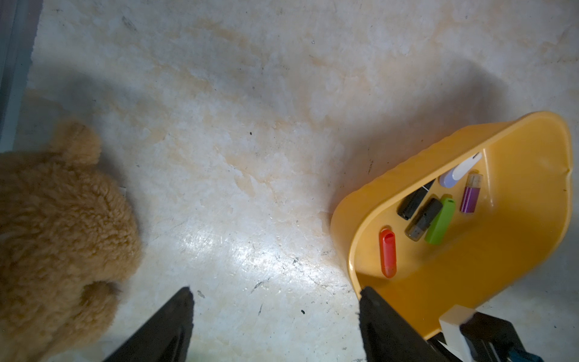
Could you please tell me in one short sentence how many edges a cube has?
A cube has twelve edges.
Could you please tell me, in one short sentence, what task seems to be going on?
The gripper seems to be sorting small items into or out of a yellow container.
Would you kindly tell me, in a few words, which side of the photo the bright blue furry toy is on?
The left, but it's brown, not blue.
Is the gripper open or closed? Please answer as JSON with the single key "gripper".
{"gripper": "open"}
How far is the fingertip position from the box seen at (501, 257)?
About 10.9 inches.
